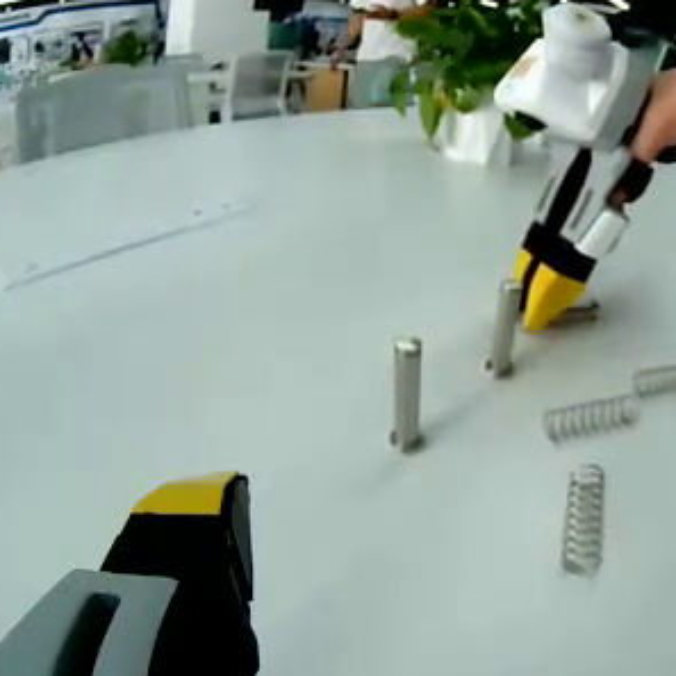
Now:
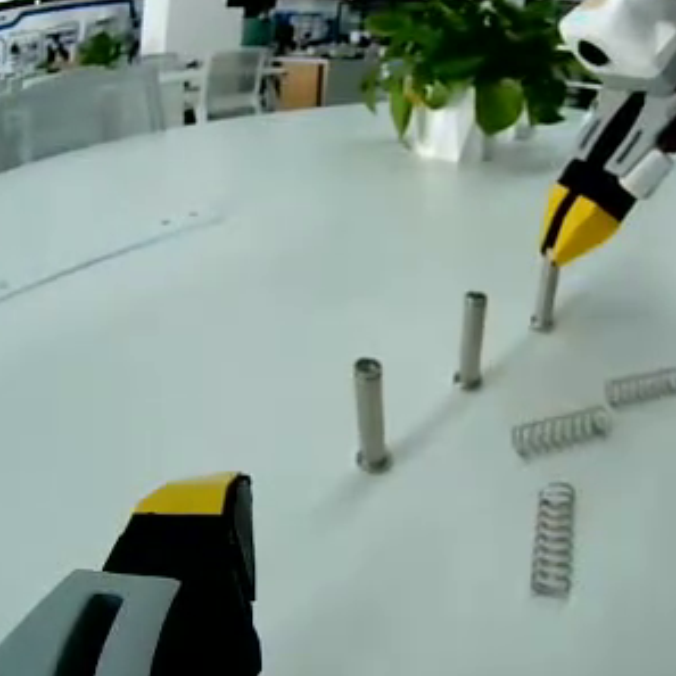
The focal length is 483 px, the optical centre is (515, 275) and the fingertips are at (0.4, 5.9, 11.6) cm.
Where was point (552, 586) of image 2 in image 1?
[581, 563]
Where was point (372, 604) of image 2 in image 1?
[397, 582]
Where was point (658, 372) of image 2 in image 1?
out of view
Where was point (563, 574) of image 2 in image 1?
[593, 552]
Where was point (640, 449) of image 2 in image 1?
[666, 438]
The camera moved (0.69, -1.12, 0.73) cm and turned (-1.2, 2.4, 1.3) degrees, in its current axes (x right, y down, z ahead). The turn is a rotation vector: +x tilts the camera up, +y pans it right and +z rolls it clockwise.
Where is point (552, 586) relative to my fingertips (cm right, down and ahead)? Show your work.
Same point in image 1: (581, 563)
Lens distortion: too large to triangulate
Depth by eye ~ 16.4 cm
Right of the camera ~ 1.5 cm
Down from the camera ~ 12.4 cm
Offset = (right, down, depth) - fingertips = (1.5, 12.4, 16.4) - (0.4, 5.9, 11.6) = (1.1, 6.5, 4.8) cm
Would the fingertips close on that exact spot? no
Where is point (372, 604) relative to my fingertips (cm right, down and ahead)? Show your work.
Same point in image 1: (397, 582)
Lens distortion: too large to triangulate
Depth by eye ~ 14.5 cm
Right of the camera ~ -5.4 cm
Down from the camera ~ 12.4 cm
Offset = (right, down, depth) - fingertips = (-5.4, 12.4, 14.5) - (0.4, 5.9, 11.6) = (-5.8, 6.5, 2.9) cm
Would the fingertips close on that exact spot? no
